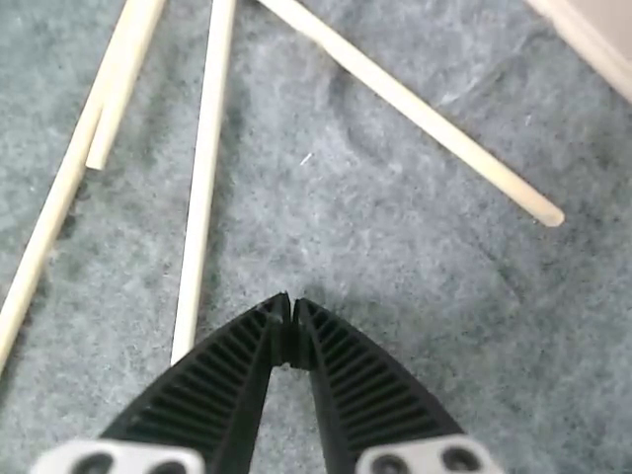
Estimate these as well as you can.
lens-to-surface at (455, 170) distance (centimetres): 12.9
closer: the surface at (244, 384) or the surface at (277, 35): surface at (244, 384)
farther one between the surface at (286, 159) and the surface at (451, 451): surface at (286, 159)
